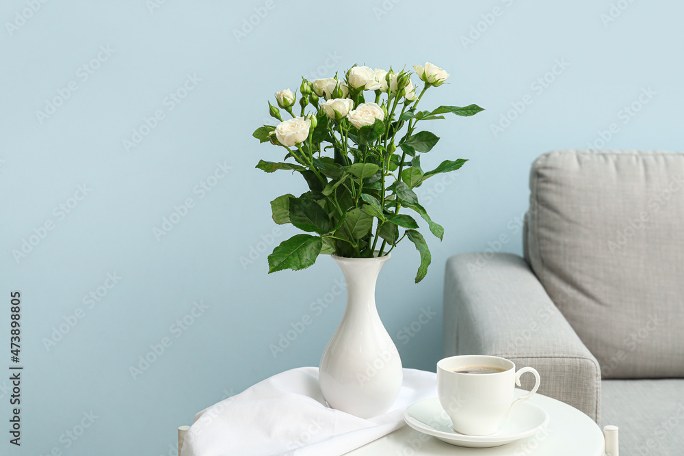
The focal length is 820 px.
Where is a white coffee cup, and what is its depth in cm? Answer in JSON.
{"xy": [479, 392], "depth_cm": 87.7}
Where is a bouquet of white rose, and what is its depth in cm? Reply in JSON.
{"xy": [356, 163], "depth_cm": 90.7}
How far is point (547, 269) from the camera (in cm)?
144.6
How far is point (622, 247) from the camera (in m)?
1.40
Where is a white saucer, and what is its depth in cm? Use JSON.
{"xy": [446, 433], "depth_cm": 88.9}
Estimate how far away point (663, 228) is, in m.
1.40
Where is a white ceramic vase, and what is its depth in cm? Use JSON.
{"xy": [361, 349], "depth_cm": 96.7}
